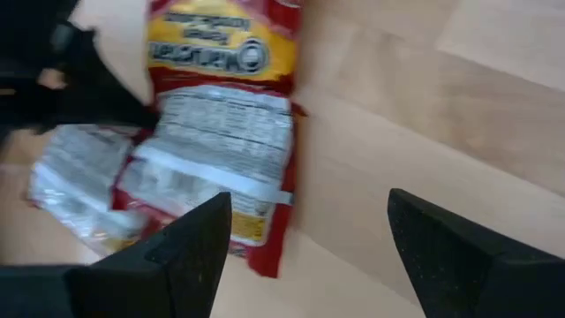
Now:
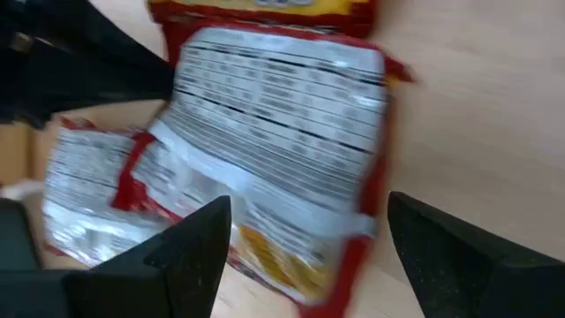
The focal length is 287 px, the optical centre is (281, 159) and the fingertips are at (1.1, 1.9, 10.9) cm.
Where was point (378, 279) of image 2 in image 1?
[296, 239]
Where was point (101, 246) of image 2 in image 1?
[87, 216]
